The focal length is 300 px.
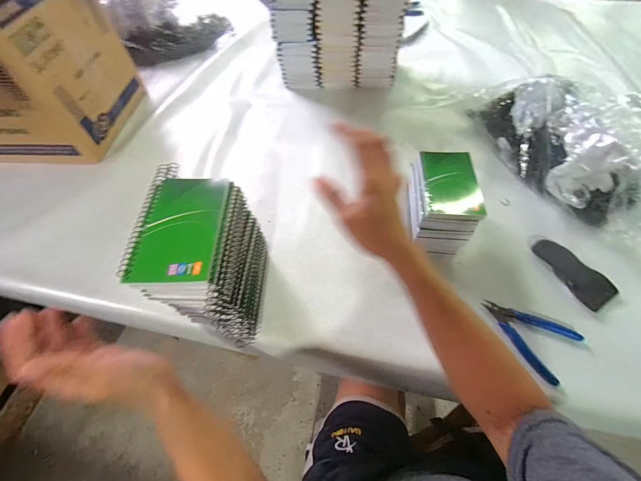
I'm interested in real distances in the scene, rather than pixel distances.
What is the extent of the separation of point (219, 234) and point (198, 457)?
0.754ft

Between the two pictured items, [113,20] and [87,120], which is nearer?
[87,120]

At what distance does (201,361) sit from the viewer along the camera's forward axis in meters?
1.111

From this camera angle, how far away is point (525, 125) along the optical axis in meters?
0.537

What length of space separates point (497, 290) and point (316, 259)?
0.302 m

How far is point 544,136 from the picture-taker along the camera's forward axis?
491mm

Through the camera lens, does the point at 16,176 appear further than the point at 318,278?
Yes

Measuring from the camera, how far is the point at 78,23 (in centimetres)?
56.2

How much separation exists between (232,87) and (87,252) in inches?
20.56

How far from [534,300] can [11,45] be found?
0.889 m

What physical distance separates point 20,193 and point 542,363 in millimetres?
897

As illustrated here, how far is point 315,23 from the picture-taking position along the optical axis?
636 mm

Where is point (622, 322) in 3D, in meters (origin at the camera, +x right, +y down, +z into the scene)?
(0.428, 0.116, 0.421)

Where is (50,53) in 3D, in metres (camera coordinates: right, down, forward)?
(-0.469, -0.325, 0.516)

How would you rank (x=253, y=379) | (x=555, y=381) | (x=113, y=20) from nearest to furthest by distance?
(x=555, y=381), (x=113, y=20), (x=253, y=379)

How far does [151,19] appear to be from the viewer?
31.56 inches

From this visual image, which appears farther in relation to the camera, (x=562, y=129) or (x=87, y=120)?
(x=87, y=120)

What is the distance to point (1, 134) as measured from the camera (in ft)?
1.821

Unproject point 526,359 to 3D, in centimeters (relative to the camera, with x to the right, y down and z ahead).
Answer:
(27.5, 15.8, 39.5)

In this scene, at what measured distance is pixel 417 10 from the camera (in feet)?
3.093

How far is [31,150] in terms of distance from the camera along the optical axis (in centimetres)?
58.3

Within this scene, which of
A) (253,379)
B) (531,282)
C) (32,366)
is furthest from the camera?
(253,379)

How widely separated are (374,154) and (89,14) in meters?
0.687
